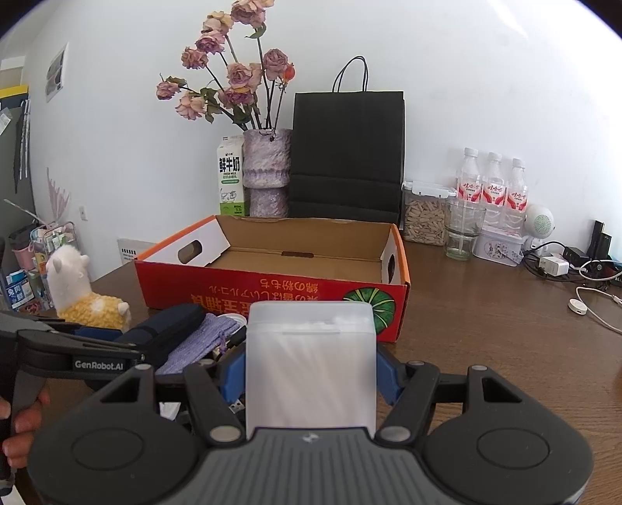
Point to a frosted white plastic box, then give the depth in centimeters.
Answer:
(311,361), 11.6 centimeters

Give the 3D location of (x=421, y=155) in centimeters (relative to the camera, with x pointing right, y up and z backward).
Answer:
(26.2, 29.8, -60.8)

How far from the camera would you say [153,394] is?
0.070m

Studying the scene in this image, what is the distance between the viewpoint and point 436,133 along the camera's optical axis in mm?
571

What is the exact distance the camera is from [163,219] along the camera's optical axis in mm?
1001

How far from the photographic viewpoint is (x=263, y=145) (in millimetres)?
618

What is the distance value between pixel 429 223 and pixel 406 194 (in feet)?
0.255

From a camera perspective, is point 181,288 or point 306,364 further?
point 181,288

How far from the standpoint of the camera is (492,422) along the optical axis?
0.171 ft

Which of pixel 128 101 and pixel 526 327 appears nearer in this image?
pixel 526 327

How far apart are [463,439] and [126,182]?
1.347 metres

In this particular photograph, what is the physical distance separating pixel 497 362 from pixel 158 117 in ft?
3.830

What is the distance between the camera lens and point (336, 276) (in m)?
0.445

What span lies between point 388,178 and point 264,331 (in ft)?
1.727

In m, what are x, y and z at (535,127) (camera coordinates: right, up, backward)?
(0.531, 0.365, -0.459)

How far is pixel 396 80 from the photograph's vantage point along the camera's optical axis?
547mm

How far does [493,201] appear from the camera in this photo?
21.34 inches

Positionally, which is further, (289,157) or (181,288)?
(289,157)
